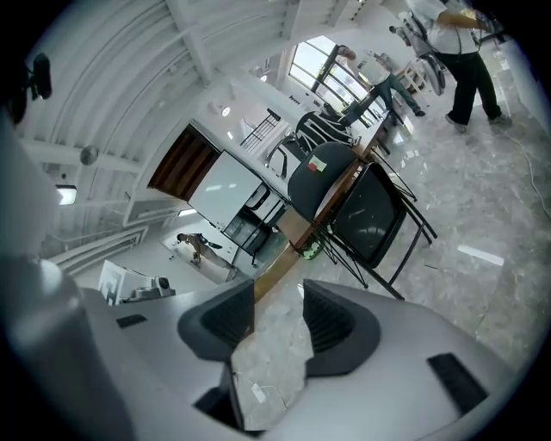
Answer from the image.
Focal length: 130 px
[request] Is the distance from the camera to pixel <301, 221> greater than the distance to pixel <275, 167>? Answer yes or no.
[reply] no
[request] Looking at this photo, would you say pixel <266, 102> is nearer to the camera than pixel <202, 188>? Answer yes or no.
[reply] yes
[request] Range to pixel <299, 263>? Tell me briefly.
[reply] Depth: 177 cm.
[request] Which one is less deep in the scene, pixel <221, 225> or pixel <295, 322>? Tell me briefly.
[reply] pixel <295, 322>
